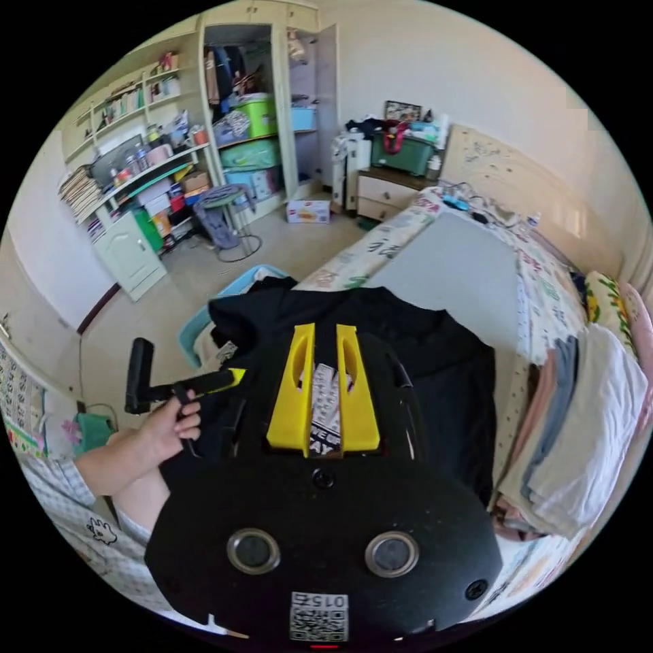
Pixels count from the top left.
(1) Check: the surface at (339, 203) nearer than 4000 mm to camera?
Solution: yes
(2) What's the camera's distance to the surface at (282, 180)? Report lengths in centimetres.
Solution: The camera is 222.9 cm from the surface at (282, 180).
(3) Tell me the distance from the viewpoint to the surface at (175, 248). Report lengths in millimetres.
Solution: 2052 mm.
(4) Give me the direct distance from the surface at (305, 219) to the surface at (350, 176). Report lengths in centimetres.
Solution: Best guess: 72.9 cm.
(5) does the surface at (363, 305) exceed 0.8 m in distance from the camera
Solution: no
